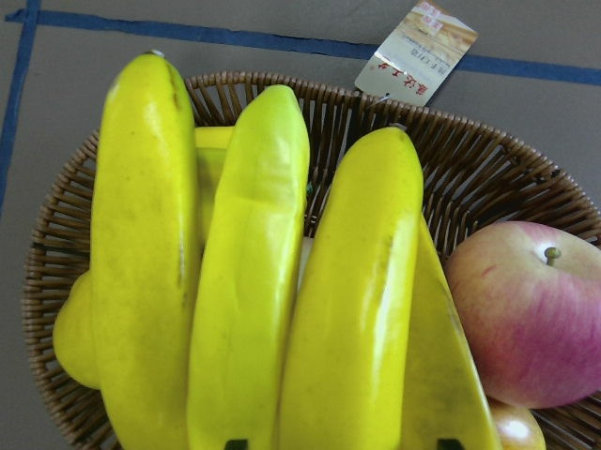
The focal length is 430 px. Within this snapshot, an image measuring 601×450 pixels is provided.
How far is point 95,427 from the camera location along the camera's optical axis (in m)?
0.229

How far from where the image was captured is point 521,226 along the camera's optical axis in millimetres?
199

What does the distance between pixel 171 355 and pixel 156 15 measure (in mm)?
223

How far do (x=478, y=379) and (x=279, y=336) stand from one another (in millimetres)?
74

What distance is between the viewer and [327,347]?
5.50 inches

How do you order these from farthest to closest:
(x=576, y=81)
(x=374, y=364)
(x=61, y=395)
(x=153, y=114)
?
(x=576, y=81), (x=61, y=395), (x=153, y=114), (x=374, y=364)

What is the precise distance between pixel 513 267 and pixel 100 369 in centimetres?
16.4

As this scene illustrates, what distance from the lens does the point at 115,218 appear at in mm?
158

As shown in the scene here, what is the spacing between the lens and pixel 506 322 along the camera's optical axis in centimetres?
17.2

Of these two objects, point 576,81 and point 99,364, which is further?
point 576,81

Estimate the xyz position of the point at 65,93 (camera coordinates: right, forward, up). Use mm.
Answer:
(-151, 278, 84)

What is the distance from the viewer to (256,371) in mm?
141

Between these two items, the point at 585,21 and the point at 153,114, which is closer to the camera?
the point at 153,114

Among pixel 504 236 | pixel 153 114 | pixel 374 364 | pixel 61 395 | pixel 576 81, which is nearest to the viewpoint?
pixel 374 364

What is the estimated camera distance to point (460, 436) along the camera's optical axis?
0.496 ft

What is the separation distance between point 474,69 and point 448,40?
24 millimetres

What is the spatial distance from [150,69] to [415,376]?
0.514ft

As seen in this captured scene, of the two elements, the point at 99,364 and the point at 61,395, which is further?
the point at 61,395

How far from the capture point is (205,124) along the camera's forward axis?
0.243 metres

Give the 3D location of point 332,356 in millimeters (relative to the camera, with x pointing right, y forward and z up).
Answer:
(10, 139, -43)

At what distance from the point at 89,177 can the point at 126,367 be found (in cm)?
12.7

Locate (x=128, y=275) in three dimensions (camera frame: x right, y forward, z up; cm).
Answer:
(-6.2, 15.6, -1.9)

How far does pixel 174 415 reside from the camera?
0.504 feet
